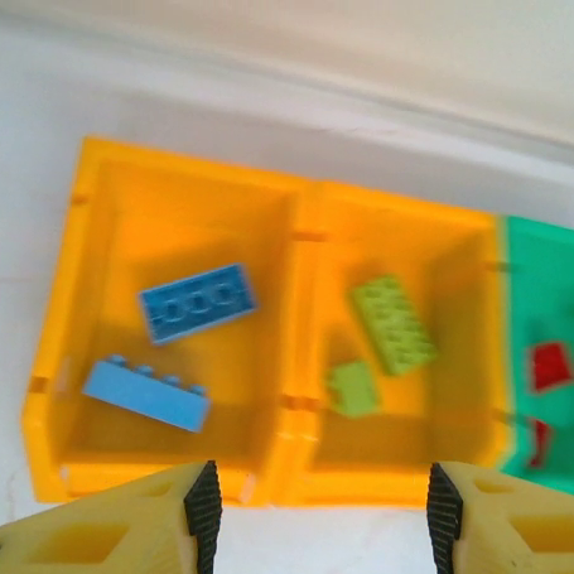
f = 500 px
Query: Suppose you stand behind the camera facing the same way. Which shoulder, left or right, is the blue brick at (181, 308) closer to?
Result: Left
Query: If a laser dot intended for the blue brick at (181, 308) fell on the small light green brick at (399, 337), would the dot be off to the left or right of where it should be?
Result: Right
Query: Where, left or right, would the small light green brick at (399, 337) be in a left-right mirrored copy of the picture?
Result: Left
